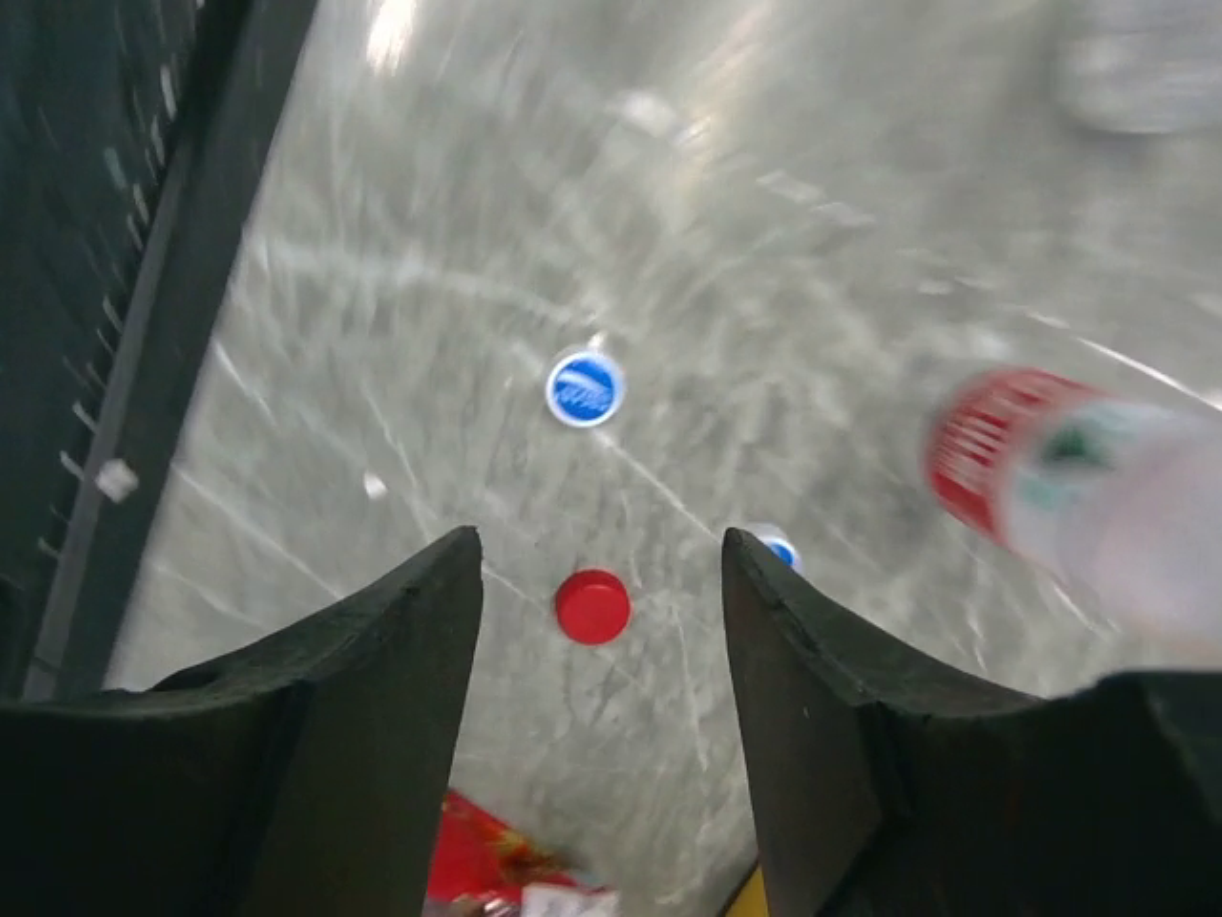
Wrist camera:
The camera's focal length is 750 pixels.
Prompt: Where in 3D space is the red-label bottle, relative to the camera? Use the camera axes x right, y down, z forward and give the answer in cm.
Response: [12.4, 0.4, 22.2]

